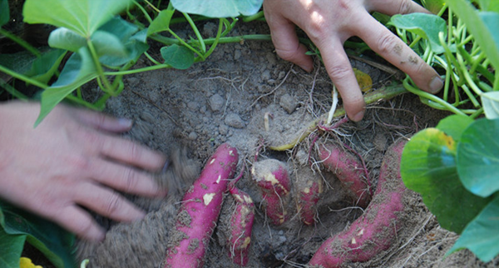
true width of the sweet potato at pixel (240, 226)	21 mm.
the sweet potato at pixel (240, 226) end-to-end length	73 mm.
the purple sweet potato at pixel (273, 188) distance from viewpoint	613 mm.
